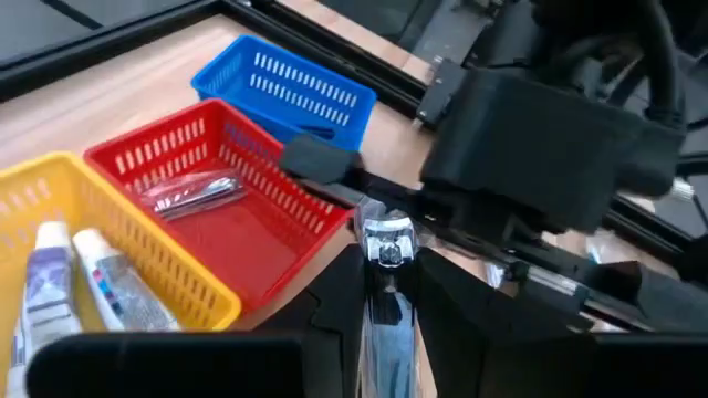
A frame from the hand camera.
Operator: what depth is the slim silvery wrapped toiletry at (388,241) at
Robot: 4.1 inches.
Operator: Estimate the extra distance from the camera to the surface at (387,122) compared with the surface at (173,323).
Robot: 9.3 inches.
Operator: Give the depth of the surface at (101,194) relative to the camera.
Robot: 8.5 inches.
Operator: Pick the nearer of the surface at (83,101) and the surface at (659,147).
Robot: The surface at (659,147).
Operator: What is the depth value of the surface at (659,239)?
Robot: 19.4 inches.
